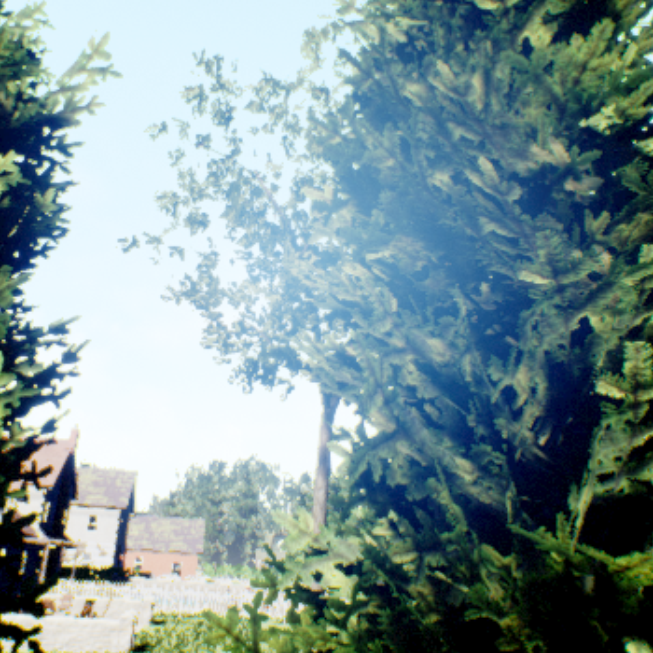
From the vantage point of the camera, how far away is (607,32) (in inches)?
157

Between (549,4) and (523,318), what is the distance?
8.37 feet

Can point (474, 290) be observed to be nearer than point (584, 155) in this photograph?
No

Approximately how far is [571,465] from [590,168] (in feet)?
6.99

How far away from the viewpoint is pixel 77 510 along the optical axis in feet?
200

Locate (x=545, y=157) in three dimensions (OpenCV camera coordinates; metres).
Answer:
(1.50, -1.19, 4.28)

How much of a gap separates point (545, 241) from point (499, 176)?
1.31 meters

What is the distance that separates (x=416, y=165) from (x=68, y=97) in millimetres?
3578

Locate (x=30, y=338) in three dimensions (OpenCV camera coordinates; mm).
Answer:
(-2323, 89, 4463)

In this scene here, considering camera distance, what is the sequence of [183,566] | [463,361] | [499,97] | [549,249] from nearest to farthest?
[549,249] → [463,361] → [499,97] → [183,566]

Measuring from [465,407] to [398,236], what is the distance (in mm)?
1376

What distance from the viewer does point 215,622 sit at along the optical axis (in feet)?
15.9

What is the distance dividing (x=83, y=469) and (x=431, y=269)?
70.6 metres

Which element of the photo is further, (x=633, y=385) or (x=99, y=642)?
(x=99, y=642)

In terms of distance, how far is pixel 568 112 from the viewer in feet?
14.8

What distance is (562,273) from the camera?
3666mm

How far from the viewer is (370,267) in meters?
6.14

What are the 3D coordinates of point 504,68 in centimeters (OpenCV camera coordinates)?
(144, -213, 493)

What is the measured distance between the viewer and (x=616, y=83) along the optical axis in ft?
14.5

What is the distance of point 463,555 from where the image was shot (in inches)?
153

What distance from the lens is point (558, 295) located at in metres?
3.77

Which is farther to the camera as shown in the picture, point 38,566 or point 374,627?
point 38,566

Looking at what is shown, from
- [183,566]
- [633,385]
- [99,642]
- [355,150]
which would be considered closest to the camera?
[633,385]
